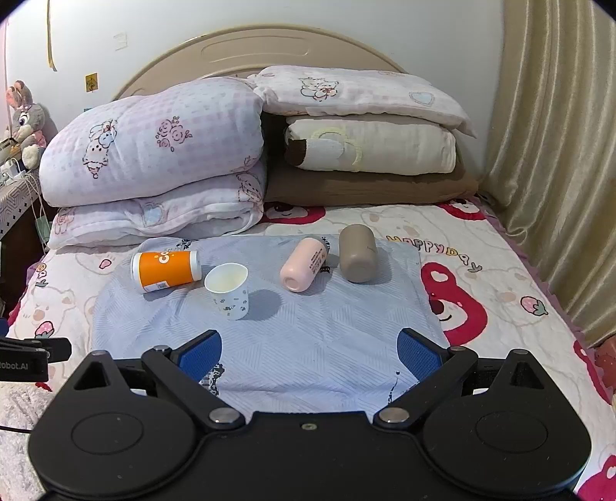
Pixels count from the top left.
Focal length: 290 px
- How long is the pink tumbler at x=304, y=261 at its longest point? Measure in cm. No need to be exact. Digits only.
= 11
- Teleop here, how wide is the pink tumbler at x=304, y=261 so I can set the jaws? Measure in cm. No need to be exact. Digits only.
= 6
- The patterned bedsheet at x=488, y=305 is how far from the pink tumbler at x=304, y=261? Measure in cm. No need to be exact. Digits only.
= 42
